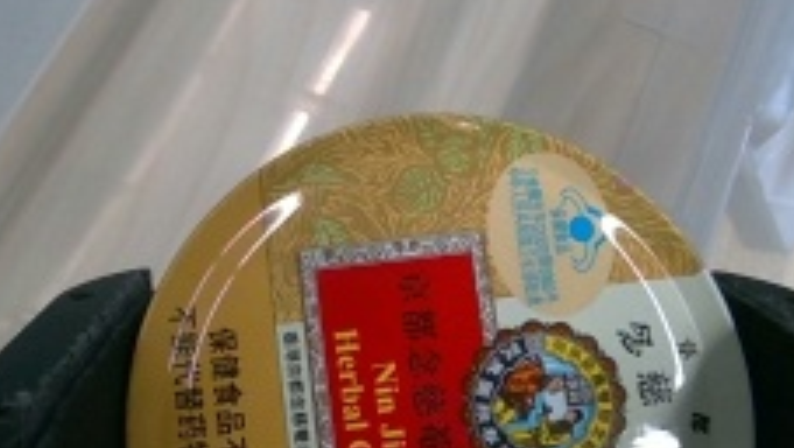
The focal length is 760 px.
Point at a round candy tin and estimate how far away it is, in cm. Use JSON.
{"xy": [438, 418], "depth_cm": 8.1}
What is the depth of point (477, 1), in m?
0.279
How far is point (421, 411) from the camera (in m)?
0.081
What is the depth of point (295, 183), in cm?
8.4
